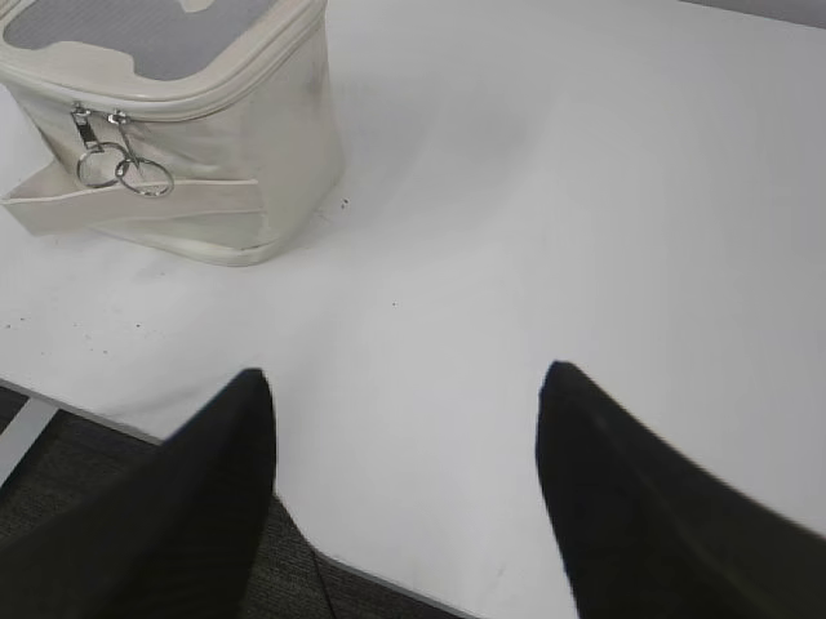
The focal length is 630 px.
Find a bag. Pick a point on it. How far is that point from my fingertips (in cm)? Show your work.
Where the fingertips would meet: at (409, 418), depth ≈ 12.1 cm
Bag: at (182, 112), depth ≈ 31.7 cm
Forward = object depth − fingertip depth = 31.7 − 12.1 = 19.6 cm
Right of the fingertips ≈ -11.5 cm
Down from the fingertips ≈ -11.2 cm
Distance = √(forward² + right² + down²) = √(19.6² + (-11.5)² + (-11.2)²) = 25.3 cm
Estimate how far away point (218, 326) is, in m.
0.402
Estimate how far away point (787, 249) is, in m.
0.433
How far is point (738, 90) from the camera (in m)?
0.528
